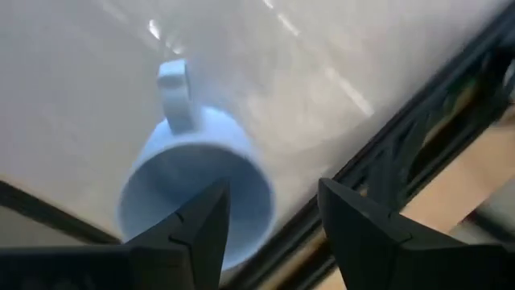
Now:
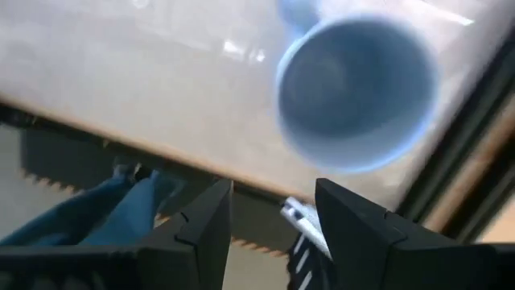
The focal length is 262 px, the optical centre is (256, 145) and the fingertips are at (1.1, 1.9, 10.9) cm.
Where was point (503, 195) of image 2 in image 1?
[325, 271]
